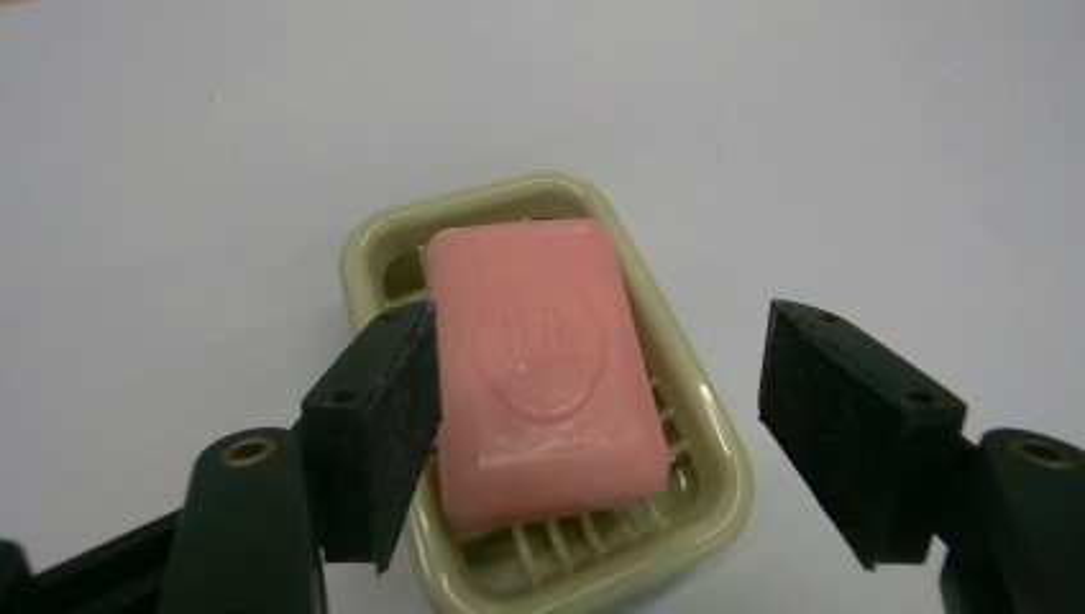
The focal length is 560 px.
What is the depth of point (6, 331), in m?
0.17
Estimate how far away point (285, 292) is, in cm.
18.7
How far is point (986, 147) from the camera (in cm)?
24.8
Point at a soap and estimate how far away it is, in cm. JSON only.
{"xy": [543, 367], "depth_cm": 12.9}
